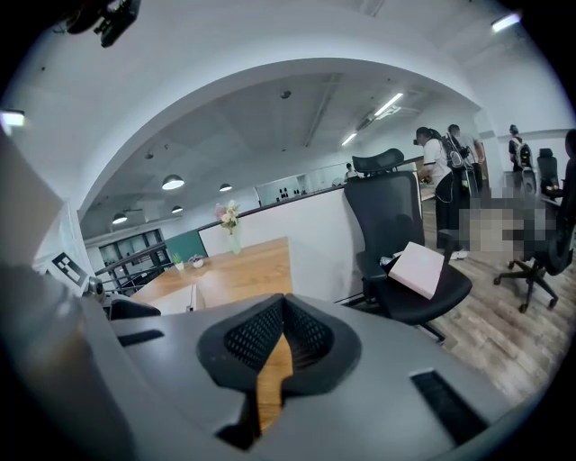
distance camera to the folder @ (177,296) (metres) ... 0.32
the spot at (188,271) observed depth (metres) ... 0.70
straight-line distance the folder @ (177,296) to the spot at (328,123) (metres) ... 5.59
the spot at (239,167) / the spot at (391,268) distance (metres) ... 6.08
